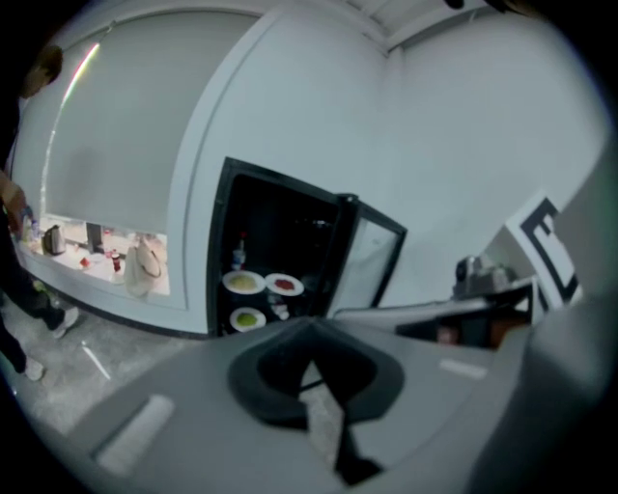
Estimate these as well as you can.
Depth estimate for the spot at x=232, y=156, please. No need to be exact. 56 cm.
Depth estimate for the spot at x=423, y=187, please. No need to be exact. 57 cm.
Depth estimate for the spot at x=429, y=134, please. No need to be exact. 52 cm.
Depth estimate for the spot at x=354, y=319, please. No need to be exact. 9 cm.
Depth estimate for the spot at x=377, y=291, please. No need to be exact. 67 cm.
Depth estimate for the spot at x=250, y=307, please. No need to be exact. 64 cm.
